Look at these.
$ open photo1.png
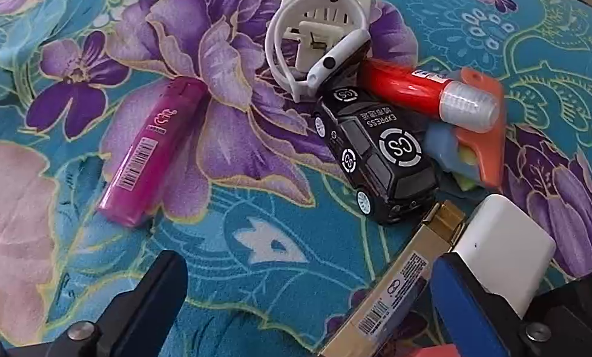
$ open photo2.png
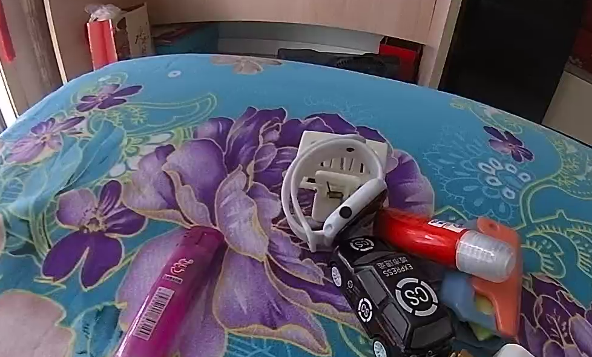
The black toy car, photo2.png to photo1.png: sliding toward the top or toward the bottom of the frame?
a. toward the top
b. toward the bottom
a. toward the top
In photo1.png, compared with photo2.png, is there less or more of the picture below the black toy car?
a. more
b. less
a. more
